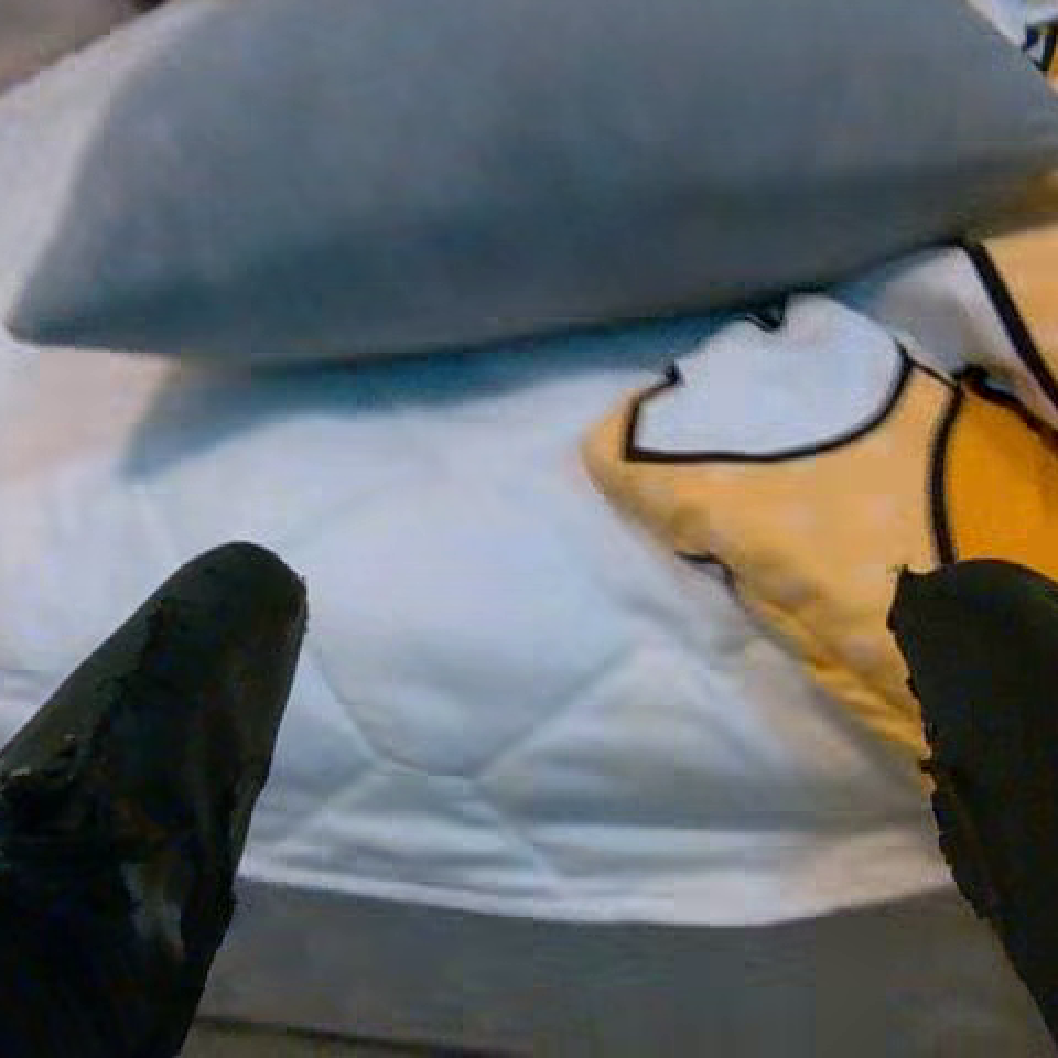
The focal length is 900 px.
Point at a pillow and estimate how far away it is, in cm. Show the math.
Pixel: (329, 177)
Edges: (76, 180), (1021, 180)
Apparent size = 1021 - 76 = 945 px
Actual size ≈ 33.1 cm
Distance = focal length * actual size / apparent size = 900 * 33.1 / 945 = 31.5 cm
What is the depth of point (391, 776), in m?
0.30
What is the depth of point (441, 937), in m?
0.33
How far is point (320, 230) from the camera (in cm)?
31.1
